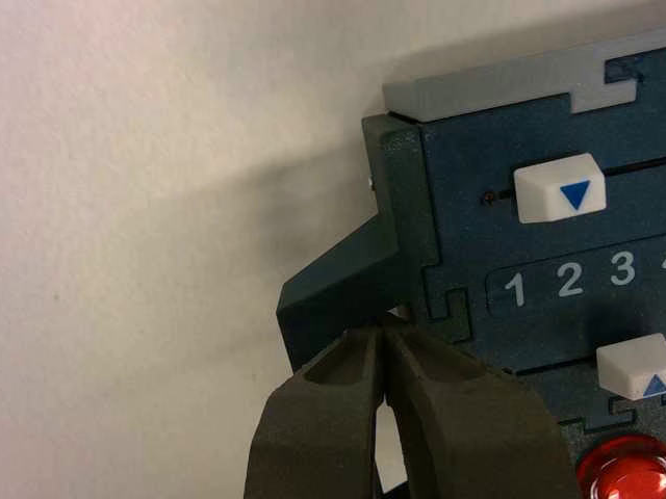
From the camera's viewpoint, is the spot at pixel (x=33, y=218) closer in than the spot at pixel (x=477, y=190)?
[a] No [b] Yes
[a]
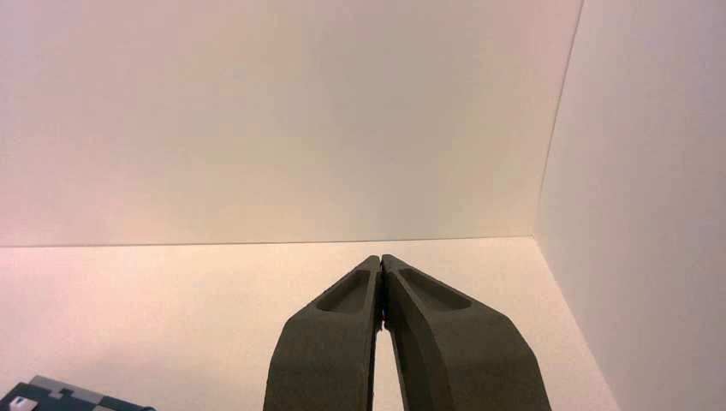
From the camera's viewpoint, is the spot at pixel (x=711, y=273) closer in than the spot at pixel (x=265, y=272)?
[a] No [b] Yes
[b]
